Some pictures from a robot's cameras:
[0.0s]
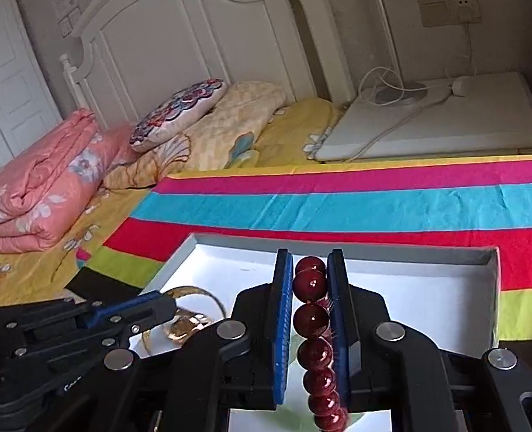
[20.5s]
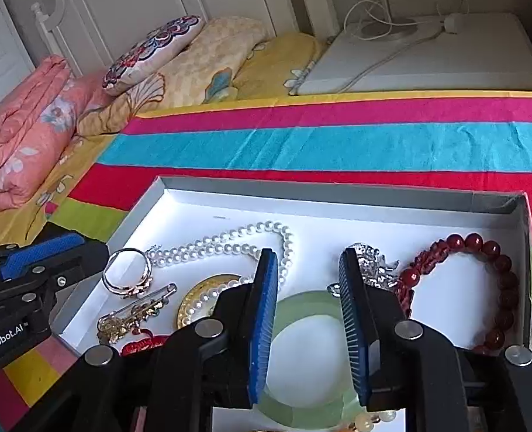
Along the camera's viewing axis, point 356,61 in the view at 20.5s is 724 mm out.
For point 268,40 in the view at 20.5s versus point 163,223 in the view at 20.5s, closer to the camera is point 163,223 in the view at 20.5s.
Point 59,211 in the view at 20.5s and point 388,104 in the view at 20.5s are 420 mm apart.
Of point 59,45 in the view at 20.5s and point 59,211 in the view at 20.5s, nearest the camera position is point 59,211 in the view at 20.5s.
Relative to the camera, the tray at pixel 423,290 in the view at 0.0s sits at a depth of 246 mm.
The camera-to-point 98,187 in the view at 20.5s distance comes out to 422 mm.
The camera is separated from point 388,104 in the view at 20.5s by 326 mm.
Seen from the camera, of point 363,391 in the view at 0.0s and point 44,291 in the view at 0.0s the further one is point 44,291 in the view at 0.0s.
